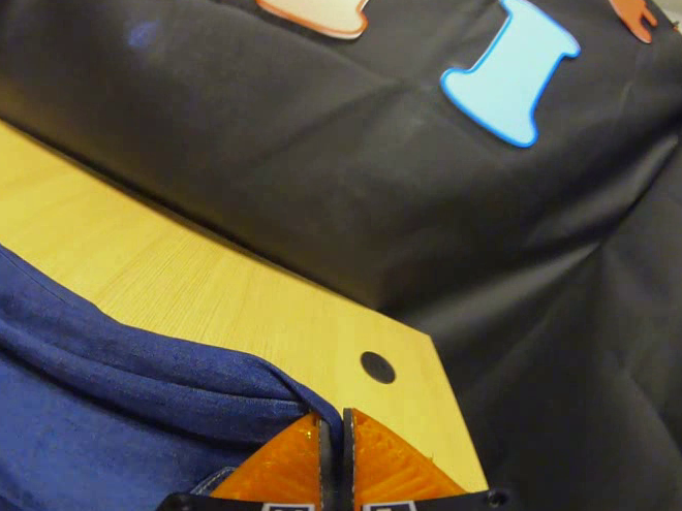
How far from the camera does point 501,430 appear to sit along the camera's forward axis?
552 millimetres

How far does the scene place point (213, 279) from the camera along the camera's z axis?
1.145ft

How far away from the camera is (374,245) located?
438 mm

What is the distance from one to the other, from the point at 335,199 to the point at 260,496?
356mm

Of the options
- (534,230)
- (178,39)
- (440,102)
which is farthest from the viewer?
(534,230)

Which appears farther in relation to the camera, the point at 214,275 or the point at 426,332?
the point at 426,332

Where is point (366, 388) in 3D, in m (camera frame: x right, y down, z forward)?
(0.028, 0.166, 0.335)

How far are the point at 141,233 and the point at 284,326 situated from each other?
208mm

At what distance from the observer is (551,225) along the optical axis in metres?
0.47

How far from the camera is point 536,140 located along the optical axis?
0.36 metres

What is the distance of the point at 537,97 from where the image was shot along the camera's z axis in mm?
326

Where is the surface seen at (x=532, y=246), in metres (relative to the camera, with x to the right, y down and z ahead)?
(0.327, -0.021, 0.495)

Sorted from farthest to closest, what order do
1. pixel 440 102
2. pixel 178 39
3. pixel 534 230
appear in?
pixel 534 230, pixel 440 102, pixel 178 39

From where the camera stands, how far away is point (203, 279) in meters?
0.34

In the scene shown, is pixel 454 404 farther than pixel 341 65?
Yes

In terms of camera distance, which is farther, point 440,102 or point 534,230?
point 534,230

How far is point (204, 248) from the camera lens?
387 millimetres

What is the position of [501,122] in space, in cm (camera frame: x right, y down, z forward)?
(19.9, -18.9, 34.4)

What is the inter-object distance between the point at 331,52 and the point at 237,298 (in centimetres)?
31.8

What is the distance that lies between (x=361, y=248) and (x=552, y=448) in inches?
23.06

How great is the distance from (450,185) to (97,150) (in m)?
0.46

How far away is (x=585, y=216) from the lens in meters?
0.47

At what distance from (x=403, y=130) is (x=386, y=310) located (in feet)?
1.06
